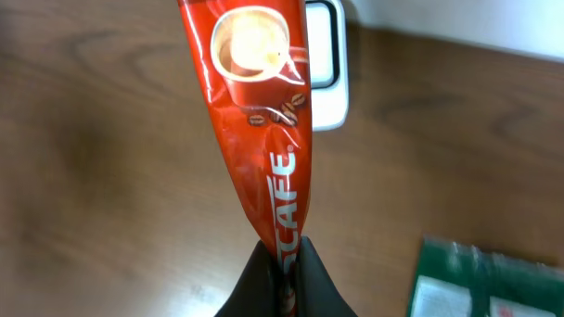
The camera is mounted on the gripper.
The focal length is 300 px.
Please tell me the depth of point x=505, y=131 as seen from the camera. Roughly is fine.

34 cm

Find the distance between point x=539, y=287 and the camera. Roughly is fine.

31 cm

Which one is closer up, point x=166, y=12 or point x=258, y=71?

point x=258, y=71

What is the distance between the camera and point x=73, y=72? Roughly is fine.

38 cm

